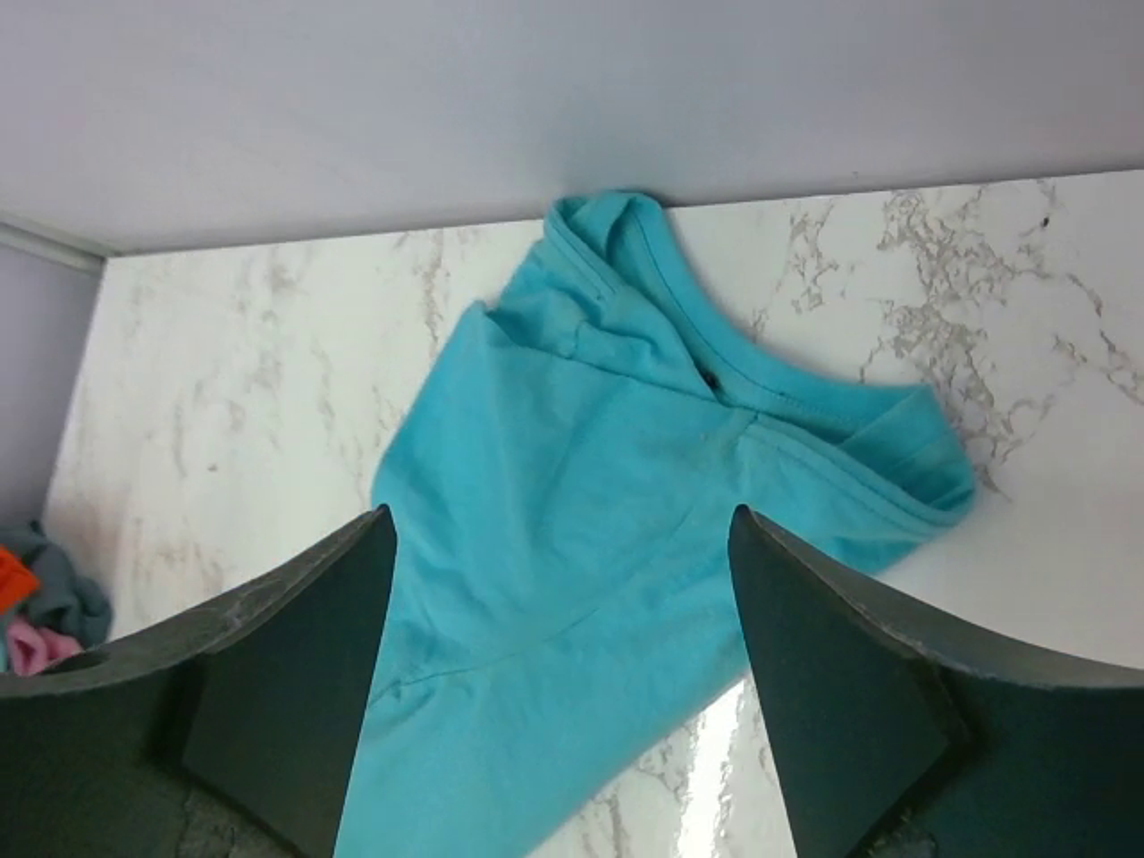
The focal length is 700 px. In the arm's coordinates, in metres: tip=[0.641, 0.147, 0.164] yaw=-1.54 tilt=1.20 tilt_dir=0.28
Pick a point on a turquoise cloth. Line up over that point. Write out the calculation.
Turquoise cloth: at (594, 424)
Spot straight below the gripper: (774, 565)
Error right in the image ≈ -0.069 m
Error up in the image ≈ 0.063 m
Image right, in the arm's axes = (cos(yaw), sin(yaw)) = (cos(-1.54), sin(-1.54)) = (0.031, -1.000)
Image up, in the arm's axes = (-sin(yaw), cos(yaw)) = (1.000, 0.031)
Move = error right × image right + error up × image up = -0.069 × (0.031, -1.000) + 0.063 × (1.000, 0.031) = (0.061, 0.071) m
New position = tip + move = (0.641, 0.147) + (0.061, 0.071) = (0.702, 0.218) m
Distance to move = √(0.061² + 0.071²) = 0.094 m
Lined up already (within 0.02 m)? 0.094 ≥ 0.02, so no
